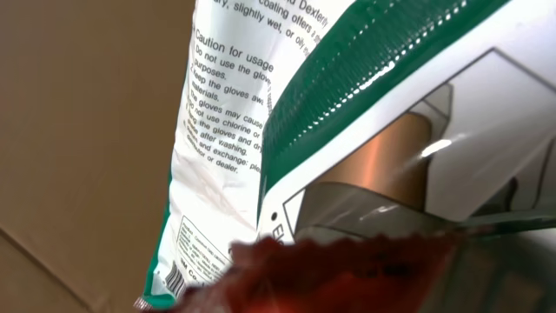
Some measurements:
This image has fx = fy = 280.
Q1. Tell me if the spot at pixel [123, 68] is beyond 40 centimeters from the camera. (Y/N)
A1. N.

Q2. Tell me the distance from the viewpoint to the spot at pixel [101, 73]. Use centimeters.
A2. Approximately 26.5 centimeters.

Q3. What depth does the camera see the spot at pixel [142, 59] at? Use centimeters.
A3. Approximately 26.8 centimeters.

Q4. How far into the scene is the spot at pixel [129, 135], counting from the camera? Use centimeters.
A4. Approximately 27.3 centimeters.

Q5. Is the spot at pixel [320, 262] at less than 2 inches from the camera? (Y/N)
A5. N.

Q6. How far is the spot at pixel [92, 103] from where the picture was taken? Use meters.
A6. Approximately 0.266 meters.

